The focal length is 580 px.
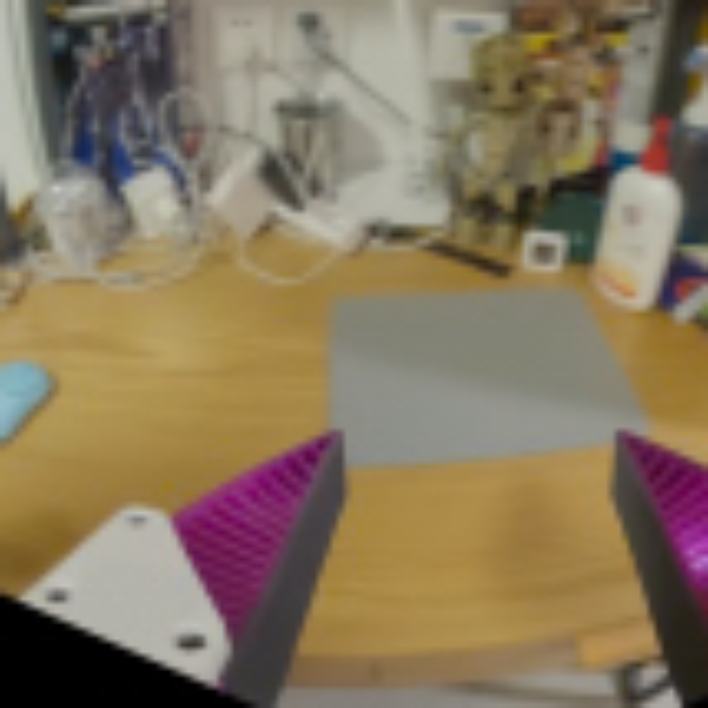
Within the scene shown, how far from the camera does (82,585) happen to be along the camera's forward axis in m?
0.090

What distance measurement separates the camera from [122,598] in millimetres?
88

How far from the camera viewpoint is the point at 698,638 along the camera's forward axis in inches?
3.02

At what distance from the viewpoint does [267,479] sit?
0.473 feet
